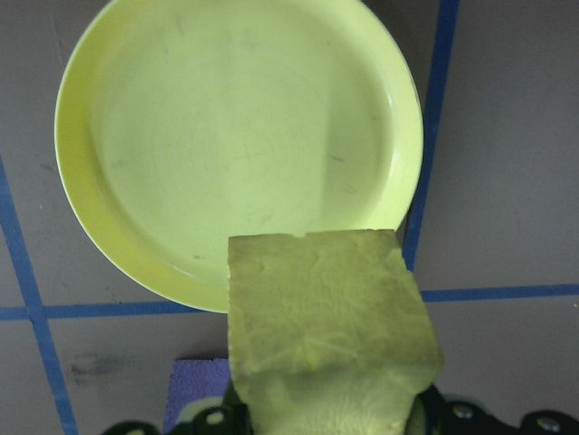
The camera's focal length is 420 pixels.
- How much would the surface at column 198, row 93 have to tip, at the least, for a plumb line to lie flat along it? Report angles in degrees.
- 90 degrees
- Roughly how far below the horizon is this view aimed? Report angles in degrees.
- 63 degrees
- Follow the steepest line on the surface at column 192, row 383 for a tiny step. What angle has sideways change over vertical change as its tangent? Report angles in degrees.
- 2 degrees
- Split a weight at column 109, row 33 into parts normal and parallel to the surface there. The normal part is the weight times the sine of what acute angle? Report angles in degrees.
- 55 degrees
